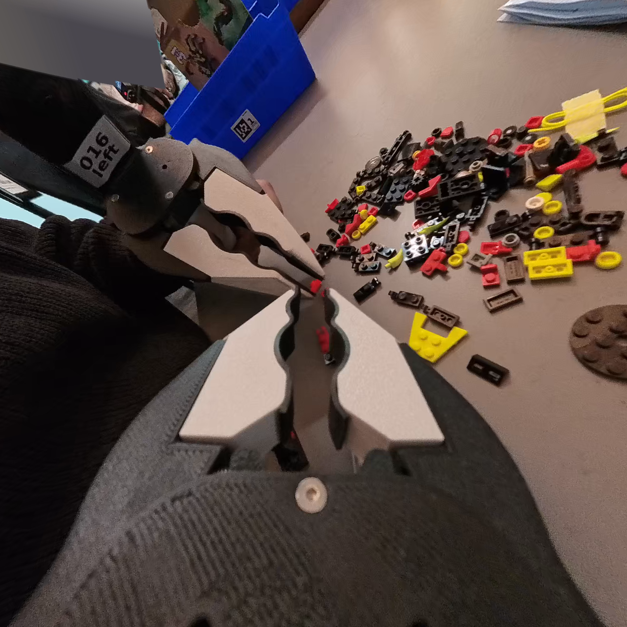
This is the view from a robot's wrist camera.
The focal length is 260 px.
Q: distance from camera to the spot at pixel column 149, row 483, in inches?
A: approx. 2.2 in
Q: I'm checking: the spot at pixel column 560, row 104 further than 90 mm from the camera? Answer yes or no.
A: yes
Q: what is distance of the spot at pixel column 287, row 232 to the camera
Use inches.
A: approx. 6.3 in
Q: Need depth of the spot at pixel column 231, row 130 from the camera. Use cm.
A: approx. 43.2 cm
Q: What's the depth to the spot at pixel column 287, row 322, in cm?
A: approx. 10.3 cm
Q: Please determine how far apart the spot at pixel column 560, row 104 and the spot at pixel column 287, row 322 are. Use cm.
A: approx. 22.4 cm
